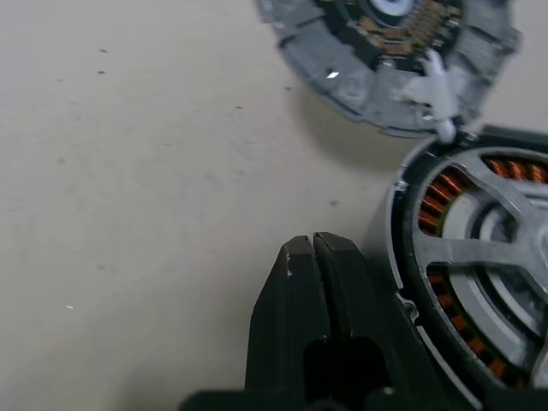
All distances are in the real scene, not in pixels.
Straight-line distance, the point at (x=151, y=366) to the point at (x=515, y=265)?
About 9.5 centimeters
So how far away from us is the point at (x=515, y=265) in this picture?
About 8.2 centimeters
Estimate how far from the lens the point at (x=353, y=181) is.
About 12.4 centimeters
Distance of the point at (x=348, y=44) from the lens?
About 10.7 centimeters
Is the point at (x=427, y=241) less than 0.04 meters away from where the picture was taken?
No
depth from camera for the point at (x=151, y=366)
About 8.7 centimeters
